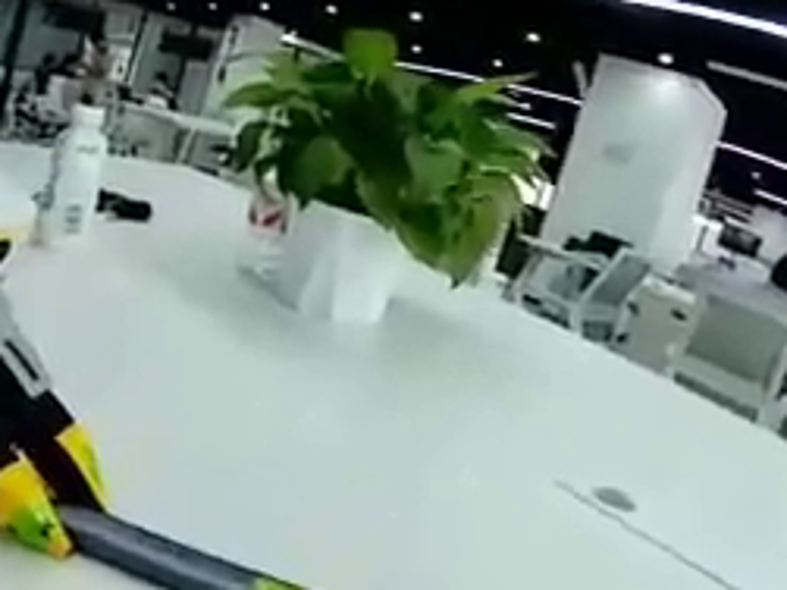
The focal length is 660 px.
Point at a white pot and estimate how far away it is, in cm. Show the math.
Position in the image: (340, 271)
Edge pixels: (282, 247), (395, 285)
Size in the image = √((395 − 282)² + (285 − 247)²) = 119 px
Physical size ≈ 13.9 cm
Depth = focal length × physical size / size in the image = 660 × 13.9 / 119 = 77.1 cm
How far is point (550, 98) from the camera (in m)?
5.472
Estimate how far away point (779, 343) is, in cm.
222.6
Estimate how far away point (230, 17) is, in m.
5.177
